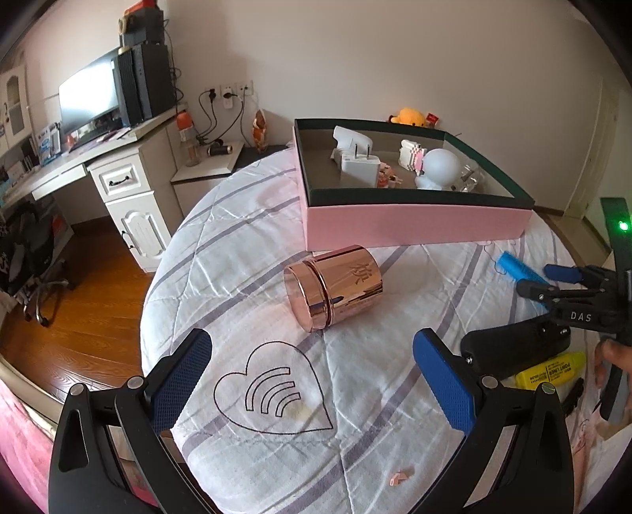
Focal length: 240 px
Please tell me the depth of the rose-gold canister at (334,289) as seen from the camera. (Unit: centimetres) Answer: 13.7 cm.
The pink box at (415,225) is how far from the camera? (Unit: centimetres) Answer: 20.2 cm.
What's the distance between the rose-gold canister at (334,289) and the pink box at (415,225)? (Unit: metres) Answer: 0.113 m.
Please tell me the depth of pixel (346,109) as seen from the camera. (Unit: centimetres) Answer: 111.6 cm.
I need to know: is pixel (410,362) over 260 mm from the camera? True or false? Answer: False.
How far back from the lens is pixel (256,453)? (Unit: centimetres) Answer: 10.0 cm.
